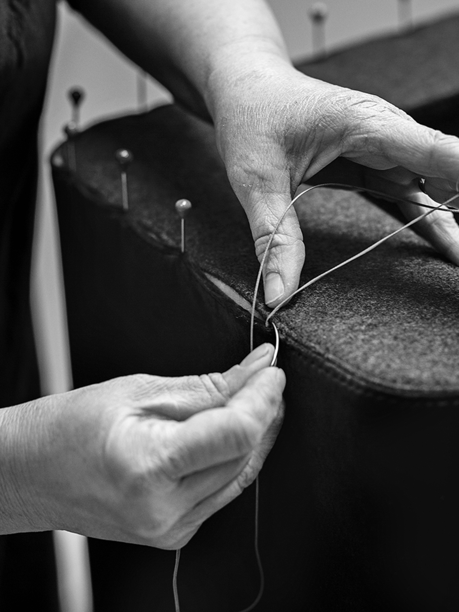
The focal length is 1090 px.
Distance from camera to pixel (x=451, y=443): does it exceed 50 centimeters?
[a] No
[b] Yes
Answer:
a
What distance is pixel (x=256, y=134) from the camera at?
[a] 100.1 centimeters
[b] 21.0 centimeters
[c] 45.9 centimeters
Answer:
c
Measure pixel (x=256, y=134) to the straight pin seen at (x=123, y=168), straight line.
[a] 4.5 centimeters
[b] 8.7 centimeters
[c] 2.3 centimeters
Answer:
b
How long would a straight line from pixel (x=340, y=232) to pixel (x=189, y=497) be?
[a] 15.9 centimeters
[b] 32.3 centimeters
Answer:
a
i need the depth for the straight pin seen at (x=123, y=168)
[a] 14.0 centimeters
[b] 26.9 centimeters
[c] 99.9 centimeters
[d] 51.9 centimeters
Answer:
d
